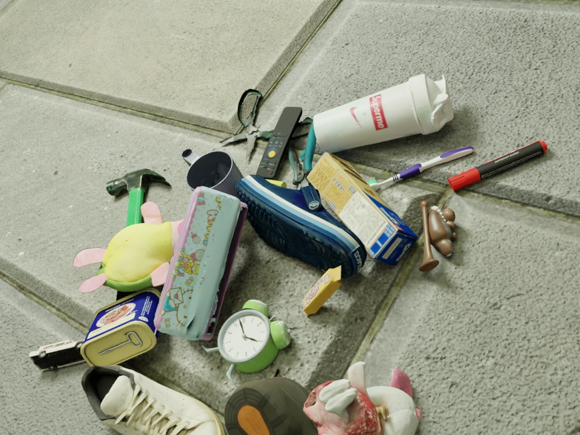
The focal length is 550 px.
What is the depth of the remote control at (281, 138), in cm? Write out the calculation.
Edge pixels: (294, 107), (263, 177)
Physical size across the line of sight ≈ 13.8 cm
Size in the image = √((294 - 263)² + (177 - 107)²) = 77 px
Depth = focal length × physical size / size in the image = 550 × 13.8 / 77 = 98.6 cm
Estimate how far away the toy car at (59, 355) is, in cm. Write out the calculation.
Edge pixels: (29, 356), (82, 342)
Physical size across the line of sight ≈ 8.9 cm
Size in the image = √((82 - 29)² + (356 - 342)²) = 55 px
Depth = focal length × physical size / size in the image = 550 × 8.9 / 55 = 89.0 cm
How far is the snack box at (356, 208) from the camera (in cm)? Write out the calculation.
Edge pixels: (316, 163), (404, 255)
Physical size across the line of sight ≈ 19.1 cm
Size in the image = √((404 - 316)² + (255 - 163)²) = 127 px
Depth = focal length × physical size / size in the image = 550 × 19.1 / 127 = 82.7 cm
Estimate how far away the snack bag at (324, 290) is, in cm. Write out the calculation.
Edge pixels: (341, 269), (303, 311)
Physical size across the line of sight ≈ 7.7 cm
Size in the image = √((341 - 303)² + (311 - 269)²) = 57 px
Depth = focal length × physical size / size in the image = 550 × 7.7 / 57 = 74.3 cm
